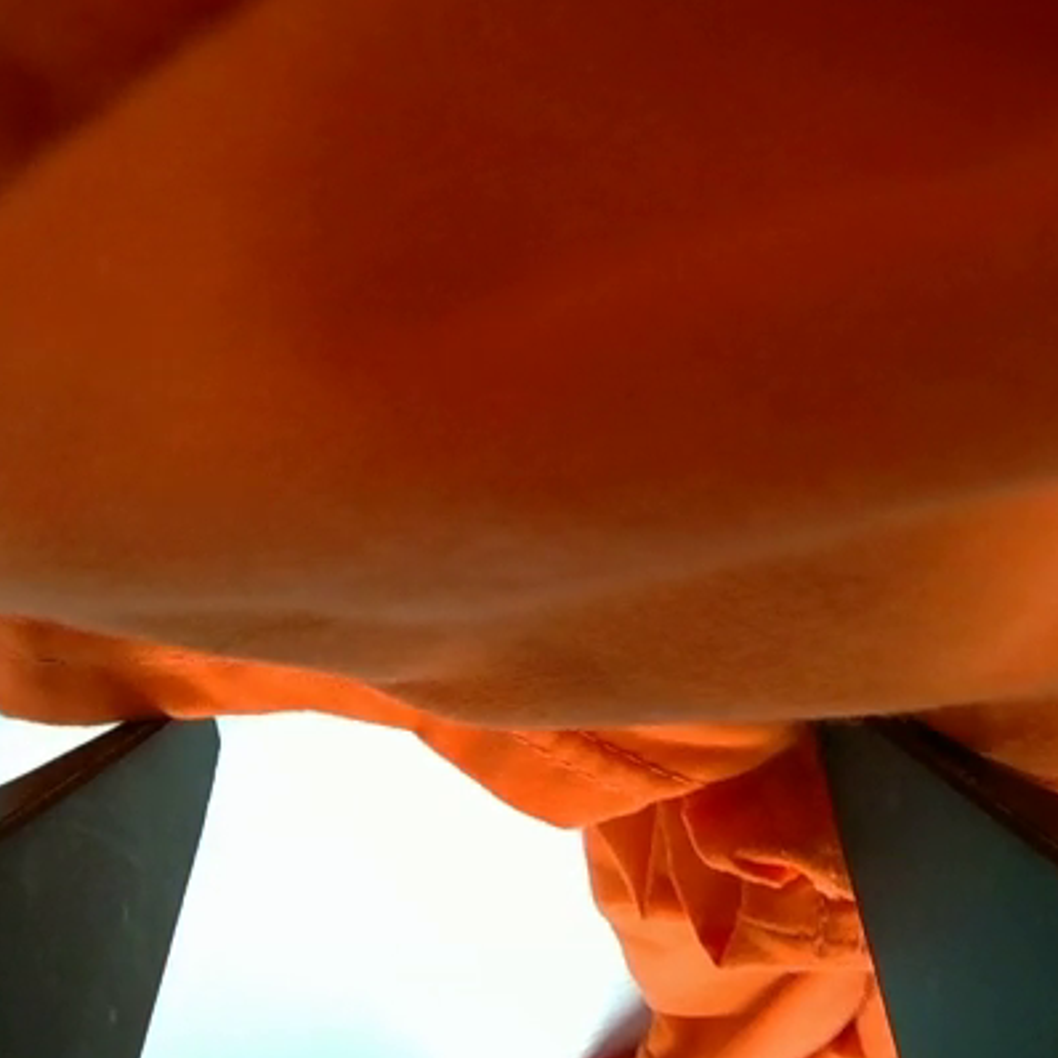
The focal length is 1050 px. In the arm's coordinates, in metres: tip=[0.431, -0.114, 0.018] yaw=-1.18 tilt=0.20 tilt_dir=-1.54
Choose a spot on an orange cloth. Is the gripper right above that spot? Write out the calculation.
Orange cloth: at (620, 349)
Going straight down, the gripper lands at: (518, 697)
Gap right in the image ≈ 0.006 m
Gap up in the image ≈ 0.080 m
Image right, in the arm's axes = (cos(yaw), sin(yaw)) = (cos(-1.18), sin(-1.18)) = (0.381, -0.925)
Image up, in the arm's axes = (-sin(yaw), cos(yaw)) = (0.925, 0.381)
Move = gap right * image right + gap up * image up = 0.006 * (0.381, -0.925) + 0.080 * (0.925, 0.381) = (0.076, 0.025) m
Goal = tip + move = (0.431, -0.114) + (0.076, 0.025) = (0.507, -0.089) m
Length of the move = sqrt(0.076^2 + 0.025^2) = 0.080 m
Lined up (within 0.02 m)? 0.080 >= 0.02, so no
